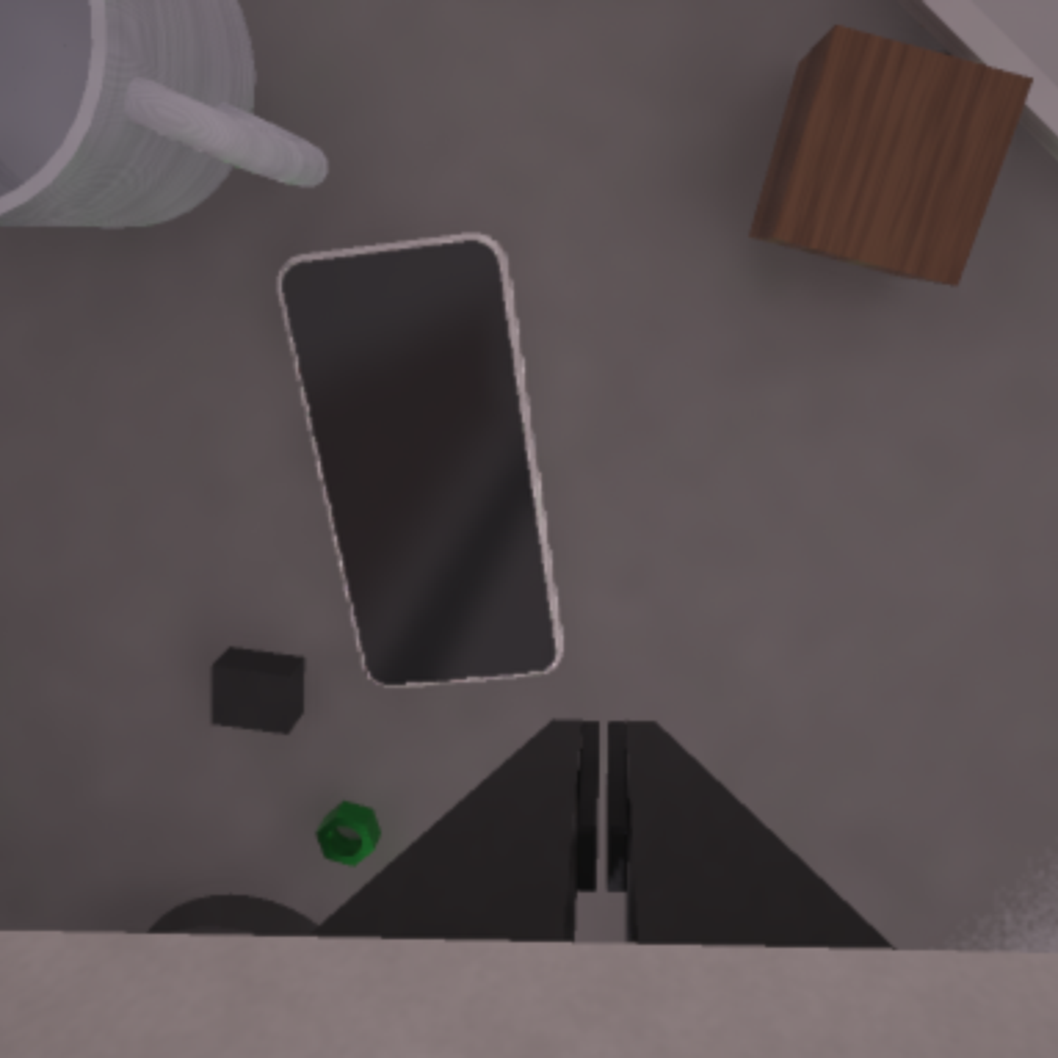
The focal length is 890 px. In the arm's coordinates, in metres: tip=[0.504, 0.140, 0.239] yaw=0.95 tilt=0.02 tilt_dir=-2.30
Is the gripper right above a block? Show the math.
Block: pixel (258, 691)
Going straight down, the gripper lands at: (620, 442)
Error right in the image: about -0.121 m
Error up in the image: about -0.085 m
Image right, in the arm's axes = (cos(yaw), sin(yaw)) = (cos(0.95), sin(0.95)) = (0.582, 0.813)
Image up, in the arm's axes = (-sin(yaw), cos(yaw)) = (-0.813, 0.582)
Move = error right * image right + error up * image up = -0.121 * (0.582, 0.813) + (-0.085) * (-0.813, 0.582) = (-0.001, -0.148) m
Goal = tip + move = (0.504, 0.140) + (-0.001, -0.148) = (0.503, -0.008) m
Length of the move = sqrt((-0.001)^2 + (-0.148)^2) = 0.148 m
Lined up (within 0.02 m)? 0.148 >= 0.02, so no
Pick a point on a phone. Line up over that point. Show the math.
Phone: pixel (426, 457)
Going straight down, the gripper lands at: (620, 442)
Error right in the image: about -0.061 m
Error up in the image: about -0.004 m
Image right, in the arm's axes = (cos(yaw), sin(yaw)) = (cos(0.95), sin(0.95)) = (0.582, 0.813)
Image up, in the arm's axes = (-sin(yaw), cos(yaw)) = (-0.813, 0.582)
Move = error right * image right + error up * image up = -0.061 * (0.582, 0.813) + (-0.004) * (-0.813, 0.582) = (-0.032, -0.052) m
Goal = tip + move = (0.504, 0.140) + (-0.032, -0.052) = (0.472, 0.088) m
Length of the move = sqrt((-0.032)^2 + (-0.052)^2) = 0.061 m
Lined up before moving (within 0.02 m)? 0.061 >= 0.02, so no
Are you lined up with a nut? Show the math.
Nut: pixel (341, 843)
Going straight down, the gripper lands at: (620, 442)
Error right in the image: about -0.102 m
Error up in the image: about -0.153 m
Image right, in the arm's axes = (cos(yaw), sin(yaw)) = (cos(0.95), sin(0.95)) = (0.582, 0.813)
Image up, in the arm's axes = (-sin(yaw), cos(yaw)) = (-0.813, 0.582)
Move = error right * image right + error up * image up = -0.102 * (0.582, 0.813) + (-0.153) * (-0.813, 0.582) = (0.065, -0.172) m
Goal = tip + move = (0.504, 0.140) + (0.065, -0.172) = (0.569, -0.032) m
Length of the move = sqrt(0.065^2 + (-0.172)^2) = 0.184 m
Lined up (within 0.02 m)? 0.184 >= 0.02, so no
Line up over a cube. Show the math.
Cube: pixel (888, 156)
Going straight down, the gripper lands at: (620, 442)
Error right in the image: about 0.063 m
Error up in the image: about 0.081 m
Image right, in the arm's axes = (cos(yaw), sin(yaw)) = (cos(0.95), sin(0.95)) = (0.582, 0.813)
Image up, in the arm's axes = (-sin(yaw), cos(yaw)) = (-0.813, 0.582)
Move = error right * image right + error up * image up = 0.063 * (0.582, 0.813) + 0.081 * (-0.813, 0.582) = (-0.029, 0.098) m
Goal = tip + move = (0.504, 0.140) + (-0.029, 0.098) = (0.475, 0.238) m
Length of the move = sqrt((-0.029)^2 + 0.098^2) = 0.102 m
Lined up before moving (within 0.02 m)? 0.102 >= 0.02, so no
